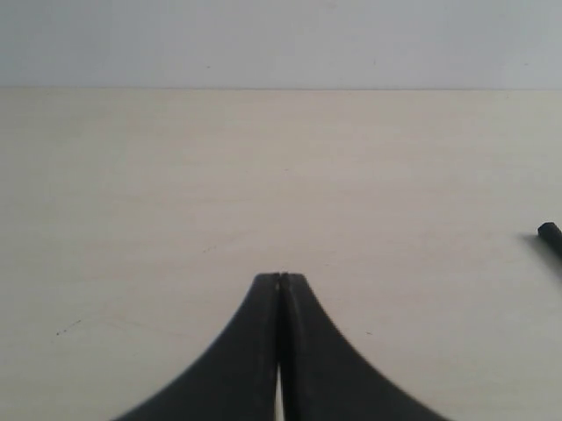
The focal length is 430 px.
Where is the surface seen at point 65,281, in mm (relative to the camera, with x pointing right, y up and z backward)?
(-170, -72, -347)

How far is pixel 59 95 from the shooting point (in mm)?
620

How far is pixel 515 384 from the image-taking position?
0.942 feet

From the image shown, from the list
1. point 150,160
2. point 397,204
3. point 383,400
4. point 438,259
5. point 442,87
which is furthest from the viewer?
point 442,87

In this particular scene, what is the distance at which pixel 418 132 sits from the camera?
0.566 meters

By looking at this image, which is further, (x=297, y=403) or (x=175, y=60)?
(x=175, y=60)

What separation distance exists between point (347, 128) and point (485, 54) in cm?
25.5

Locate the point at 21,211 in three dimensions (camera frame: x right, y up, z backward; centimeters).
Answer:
(-24.4, -2.0, -41.4)

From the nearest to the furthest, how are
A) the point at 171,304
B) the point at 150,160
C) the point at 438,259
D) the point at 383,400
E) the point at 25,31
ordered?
the point at 383,400, the point at 171,304, the point at 438,259, the point at 150,160, the point at 25,31

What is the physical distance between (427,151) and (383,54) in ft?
0.607

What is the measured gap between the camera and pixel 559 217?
43.2cm

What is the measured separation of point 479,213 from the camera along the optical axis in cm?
43.2

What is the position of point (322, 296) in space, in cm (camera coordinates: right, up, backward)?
(3.4, -8.3, -34.1)

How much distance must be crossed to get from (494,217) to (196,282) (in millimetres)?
293

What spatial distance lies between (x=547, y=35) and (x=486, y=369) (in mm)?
539

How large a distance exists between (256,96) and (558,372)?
0.485 metres

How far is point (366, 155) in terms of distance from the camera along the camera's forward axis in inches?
20.24

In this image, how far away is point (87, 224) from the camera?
1.318ft

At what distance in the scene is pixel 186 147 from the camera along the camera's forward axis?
0.516m

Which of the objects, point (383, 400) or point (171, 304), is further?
point (171, 304)

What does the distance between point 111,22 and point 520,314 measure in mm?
569

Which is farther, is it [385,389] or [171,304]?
[171,304]

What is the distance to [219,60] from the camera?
0.621m
